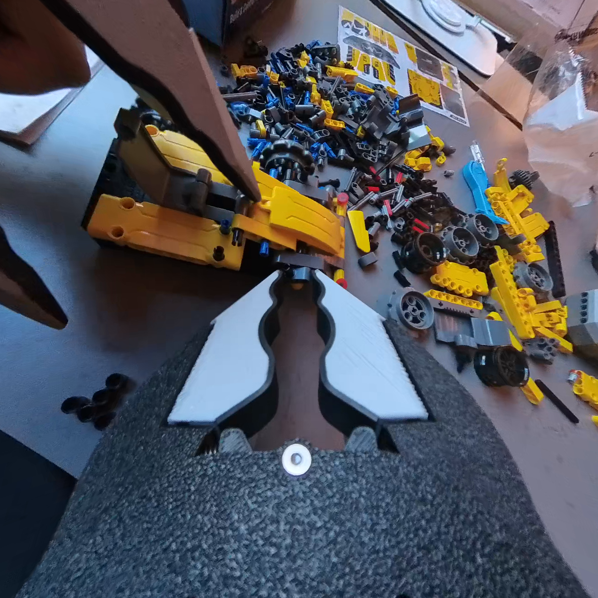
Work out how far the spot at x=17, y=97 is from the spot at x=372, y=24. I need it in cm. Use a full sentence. The distance from the spot at x=17, y=97 to the spot at x=372, y=24 is 40.5 centimeters.
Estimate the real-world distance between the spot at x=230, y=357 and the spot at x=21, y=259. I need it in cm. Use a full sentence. A string stretched from the spot at x=230, y=357 to the spot at x=21, y=259 would measure 9.1 centimeters.
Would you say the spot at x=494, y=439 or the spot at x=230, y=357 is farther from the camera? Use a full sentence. Of the pair the spot at x=494, y=439 and the spot at x=230, y=357, the one farther out is the spot at x=230, y=357.
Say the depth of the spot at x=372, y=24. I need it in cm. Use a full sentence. The camera is separated from the spot at x=372, y=24 by 33.4 centimeters.
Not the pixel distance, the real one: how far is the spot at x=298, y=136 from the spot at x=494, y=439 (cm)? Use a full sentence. Taking depth into account, the spot at x=298, y=136 and the spot at x=494, y=439 are 24.1 centimeters apart.
